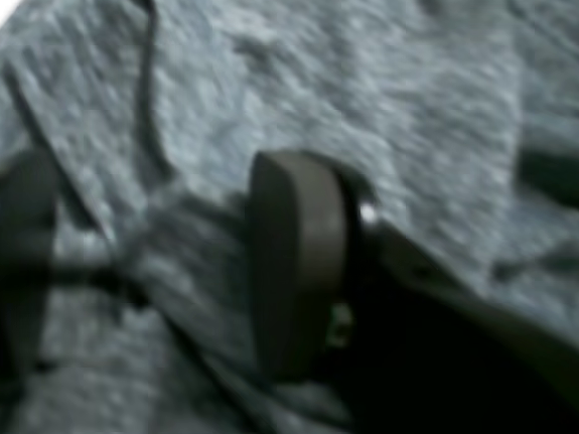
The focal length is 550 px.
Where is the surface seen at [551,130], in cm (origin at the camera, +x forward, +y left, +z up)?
(20.2, -8.2, 2.8)

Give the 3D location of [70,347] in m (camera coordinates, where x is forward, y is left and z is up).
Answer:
(0.107, 0.045, -0.027)

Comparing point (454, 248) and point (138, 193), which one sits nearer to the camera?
point (138, 193)

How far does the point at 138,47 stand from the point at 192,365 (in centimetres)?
8.1

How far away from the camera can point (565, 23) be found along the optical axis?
0.23 meters

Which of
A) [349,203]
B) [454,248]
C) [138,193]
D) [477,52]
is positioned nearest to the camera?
[349,203]

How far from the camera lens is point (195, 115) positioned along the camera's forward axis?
128 mm

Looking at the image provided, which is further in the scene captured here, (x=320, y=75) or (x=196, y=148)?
(x=320, y=75)

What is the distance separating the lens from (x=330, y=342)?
0.311ft

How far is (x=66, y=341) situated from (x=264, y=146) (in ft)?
0.24

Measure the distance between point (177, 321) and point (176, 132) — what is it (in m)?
0.04

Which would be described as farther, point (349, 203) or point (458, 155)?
point (458, 155)

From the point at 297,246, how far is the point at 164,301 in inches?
1.50

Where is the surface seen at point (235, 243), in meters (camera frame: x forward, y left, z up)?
(0.121, 0.012, -0.006)

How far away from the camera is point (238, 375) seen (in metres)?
0.12

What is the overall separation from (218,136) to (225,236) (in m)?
0.03

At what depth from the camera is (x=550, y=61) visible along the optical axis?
0.718 ft

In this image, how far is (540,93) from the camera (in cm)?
21.0

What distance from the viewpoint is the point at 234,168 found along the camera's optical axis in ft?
0.42

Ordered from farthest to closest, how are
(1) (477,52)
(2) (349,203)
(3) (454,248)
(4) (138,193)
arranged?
1. (1) (477,52)
2. (3) (454,248)
3. (4) (138,193)
4. (2) (349,203)

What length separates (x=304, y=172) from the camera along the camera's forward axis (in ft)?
0.32

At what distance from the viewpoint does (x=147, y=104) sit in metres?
0.12

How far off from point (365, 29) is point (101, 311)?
11.9 centimetres
